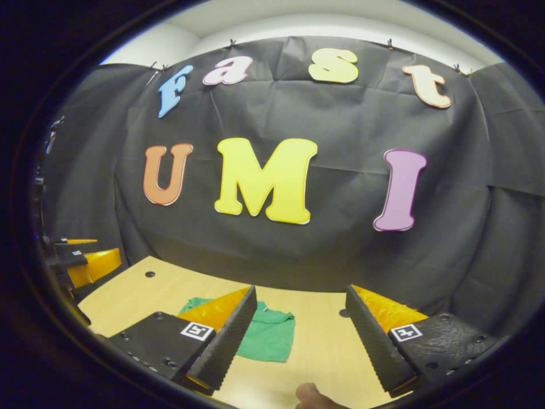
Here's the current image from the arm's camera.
Q1. What's the 3D distance the spot at pixel [335, 113] to the spot at pixel [325, 247], in cm?
A1. 53.9 cm

Q2. What's the 3D distance the spot at pixel [431, 111] to the spot at pixel [152, 245], in cm?
A2. 147.5 cm

Q3. What's the 3D distance the spot at pixel [389, 288] to the spot at pixel [348, 150], in cm?
A3. 63.9 cm

Q4. how far away is the spot at pixel [335, 113] from the camera in this shot
(Unit: cm)
A4. 52.6 cm

Q5. camera to the spot at pixel [348, 150] distance pls
(Unit: cm)
A5. 53.0 cm

Q6. distance camera the spot at pixel [447, 241]
(Unit: cm)
A6. 42.5 cm

Q7. Identify the one closer to the camera: the spot at pixel [152, 245] or the spot at pixel [325, 247].
A7. The spot at pixel [325, 247]

Q8. is the camera less than 90 cm away from the spot at pixel [431, 111]
A8. Yes

